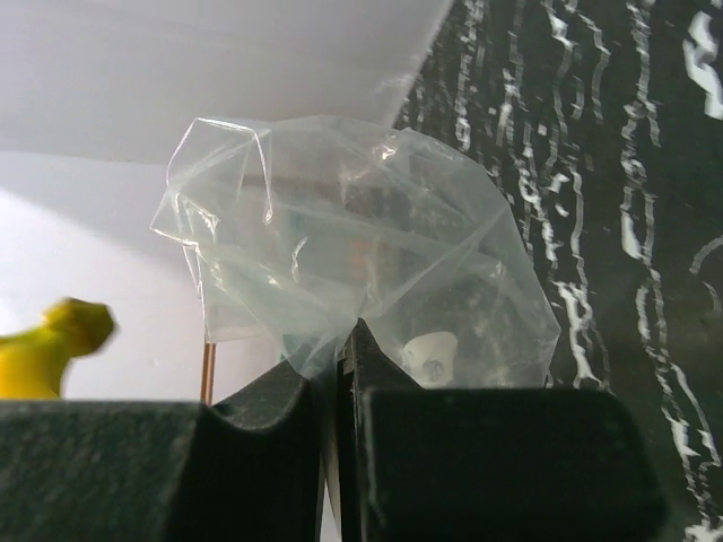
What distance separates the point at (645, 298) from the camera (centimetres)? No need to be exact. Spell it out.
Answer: Twenty-two centimetres
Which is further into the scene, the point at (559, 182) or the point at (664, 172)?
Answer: The point at (559, 182)
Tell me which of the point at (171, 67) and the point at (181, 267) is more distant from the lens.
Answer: The point at (181, 267)
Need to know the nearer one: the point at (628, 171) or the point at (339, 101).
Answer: The point at (628, 171)
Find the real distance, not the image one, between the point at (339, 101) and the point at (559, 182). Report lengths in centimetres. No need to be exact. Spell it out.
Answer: Fifty-three centimetres
